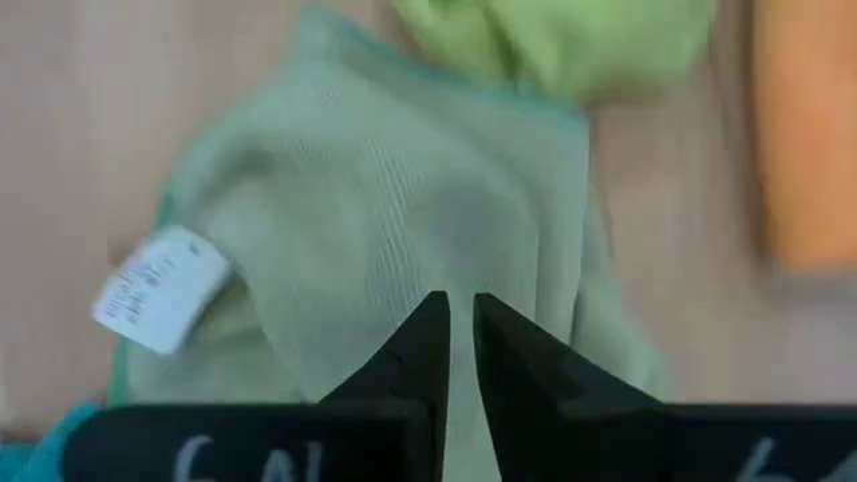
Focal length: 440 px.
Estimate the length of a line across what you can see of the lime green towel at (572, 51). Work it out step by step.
Actual size ≈ 12.7 cm
Endpoints: (423, 51), (698, 51)
Size in pixels = 698 − 423 = 275 px
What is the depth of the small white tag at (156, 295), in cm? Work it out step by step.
Actual size ≈ 4.9 cm
Endpoints: (127, 337), (198, 236)
Size in pixels = √((198 − 127)² + (337 − 236)²) = 123 px
Depth = focal length × actual size ÷ size in pixels = 440 × 4.9 ÷ 123 = 17.5 cm
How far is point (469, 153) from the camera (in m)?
0.165
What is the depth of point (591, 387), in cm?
6.3
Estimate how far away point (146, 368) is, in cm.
18.4
